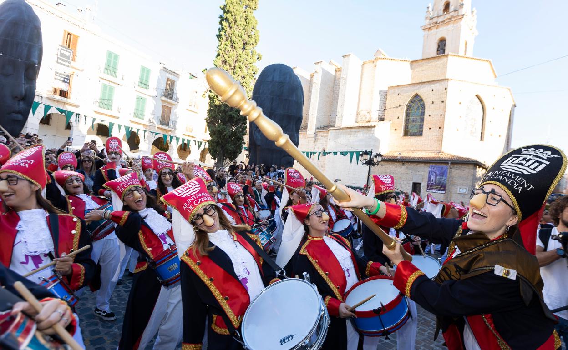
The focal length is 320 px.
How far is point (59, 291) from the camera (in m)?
2.537
